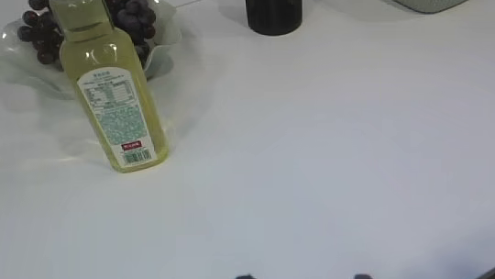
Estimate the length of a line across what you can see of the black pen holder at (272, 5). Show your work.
Real size ~ 7.8 cm
Edge pixels: (246, 9), (302, 9)
Size in the image = 302 - 246 = 56 px
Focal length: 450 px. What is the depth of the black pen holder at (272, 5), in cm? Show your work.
Depth = focal length * real size / size in the image = 450 * 7.8 / 56 = 62.7 cm
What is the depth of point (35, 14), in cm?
56.7
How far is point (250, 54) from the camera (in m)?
0.61
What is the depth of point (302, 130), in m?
0.51
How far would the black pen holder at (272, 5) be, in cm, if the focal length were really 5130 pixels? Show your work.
Depth = focal length * real size / size in the image = 5130 * 7.8 / 56 = 714.5 cm
